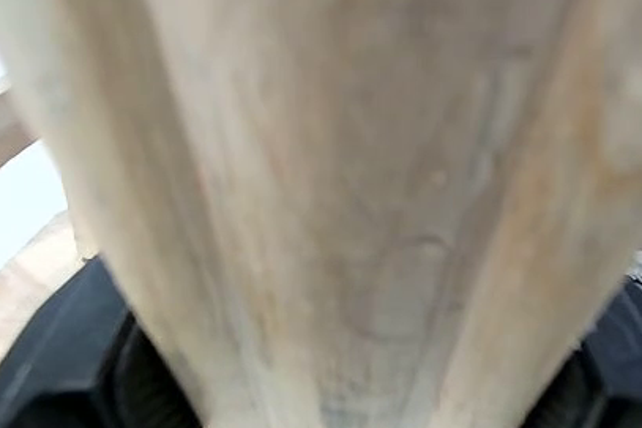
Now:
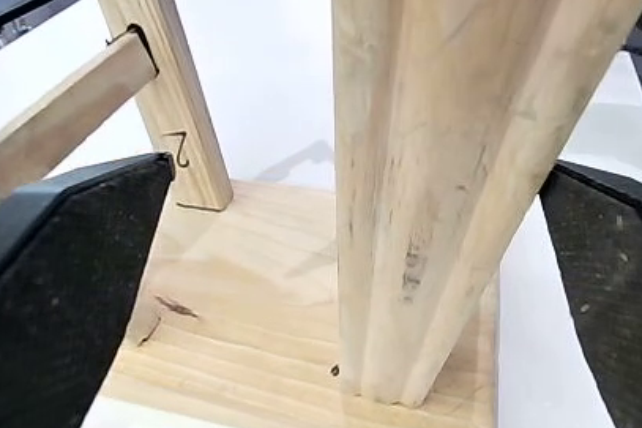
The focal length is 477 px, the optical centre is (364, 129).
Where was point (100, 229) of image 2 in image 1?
on the gripper
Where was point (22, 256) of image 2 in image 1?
on the gripper
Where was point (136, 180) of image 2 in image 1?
on the gripper
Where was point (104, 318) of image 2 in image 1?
on the gripper
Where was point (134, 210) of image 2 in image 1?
on the gripper
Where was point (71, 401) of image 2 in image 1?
on the gripper
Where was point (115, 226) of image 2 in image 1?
on the gripper
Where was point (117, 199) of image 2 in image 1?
on the gripper
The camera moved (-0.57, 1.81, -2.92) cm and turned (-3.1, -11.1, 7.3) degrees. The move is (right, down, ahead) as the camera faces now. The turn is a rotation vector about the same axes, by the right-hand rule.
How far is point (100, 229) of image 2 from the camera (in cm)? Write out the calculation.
Match in image 1: it moves with the camera, so can't triangulate
Depth by eye ≈ 7.4 cm
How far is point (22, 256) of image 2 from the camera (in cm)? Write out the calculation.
Match in image 1: it moves with the camera, so can't triangulate
Depth by eye ≈ 5.9 cm
